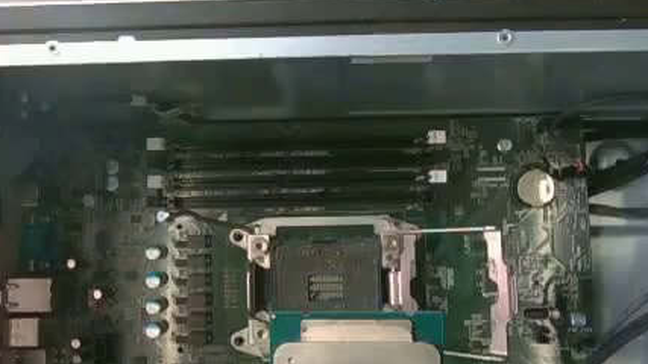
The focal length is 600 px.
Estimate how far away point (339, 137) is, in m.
0.330
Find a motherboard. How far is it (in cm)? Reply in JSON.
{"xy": [178, 231], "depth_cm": 32.8}
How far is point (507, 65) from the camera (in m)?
0.237
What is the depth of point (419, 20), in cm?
18.3
